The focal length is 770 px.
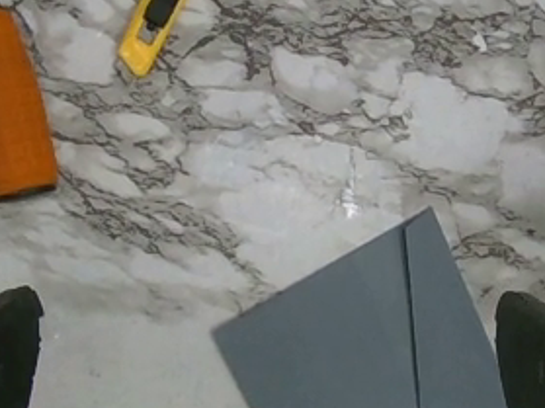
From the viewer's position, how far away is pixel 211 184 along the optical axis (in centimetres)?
30.4

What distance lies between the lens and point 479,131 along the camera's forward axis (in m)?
0.344

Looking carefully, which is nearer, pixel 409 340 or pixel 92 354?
pixel 92 354

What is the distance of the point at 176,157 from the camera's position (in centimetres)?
30.0

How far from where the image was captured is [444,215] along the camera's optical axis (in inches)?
13.31

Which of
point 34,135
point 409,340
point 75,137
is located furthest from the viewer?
point 409,340

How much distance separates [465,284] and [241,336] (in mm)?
106

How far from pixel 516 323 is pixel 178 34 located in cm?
20.3

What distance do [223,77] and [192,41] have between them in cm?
1.8

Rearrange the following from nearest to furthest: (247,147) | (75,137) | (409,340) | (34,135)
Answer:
1. (34,135)
2. (75,137)
3. (247,147)
4. (409,340)

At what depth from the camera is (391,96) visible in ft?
1.082

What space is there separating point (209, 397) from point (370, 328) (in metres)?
0.074

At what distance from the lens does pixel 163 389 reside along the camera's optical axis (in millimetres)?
298

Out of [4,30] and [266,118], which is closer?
[4,30]

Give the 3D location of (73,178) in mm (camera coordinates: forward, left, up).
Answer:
(287, 74, 9)

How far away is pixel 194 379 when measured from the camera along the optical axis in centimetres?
30.2

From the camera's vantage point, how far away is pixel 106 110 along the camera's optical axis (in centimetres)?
29.1

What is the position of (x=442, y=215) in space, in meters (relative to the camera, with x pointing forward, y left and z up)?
(0.338, -0.076, -0.005)

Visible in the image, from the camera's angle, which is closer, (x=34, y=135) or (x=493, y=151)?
(x=34, y=135)

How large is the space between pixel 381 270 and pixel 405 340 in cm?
3.3

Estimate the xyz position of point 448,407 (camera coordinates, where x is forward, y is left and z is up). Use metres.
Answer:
(0.337, -0.078, -0.091)

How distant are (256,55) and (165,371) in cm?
13.0

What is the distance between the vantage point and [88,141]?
0.948 feet
